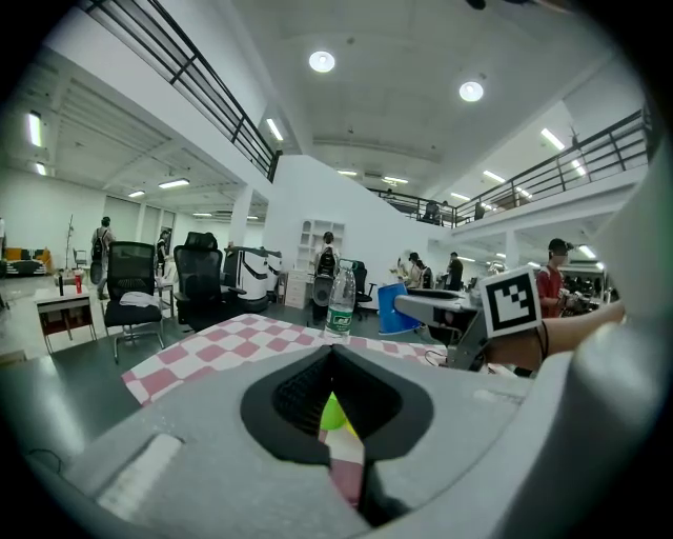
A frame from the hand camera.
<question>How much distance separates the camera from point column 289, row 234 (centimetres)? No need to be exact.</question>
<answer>Looks like 356 cm.</answer>
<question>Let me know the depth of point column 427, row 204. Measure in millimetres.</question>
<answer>Its depth is about 4930 mm.</answer>
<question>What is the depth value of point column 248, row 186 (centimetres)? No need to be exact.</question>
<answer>Maybe 283 cm.</answer>
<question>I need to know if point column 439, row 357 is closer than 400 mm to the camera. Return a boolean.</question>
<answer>False</answer>
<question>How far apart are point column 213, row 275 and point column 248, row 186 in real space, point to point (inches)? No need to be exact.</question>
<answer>I'd say 89 in.</answer>
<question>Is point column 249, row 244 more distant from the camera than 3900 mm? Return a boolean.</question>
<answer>True</answer>
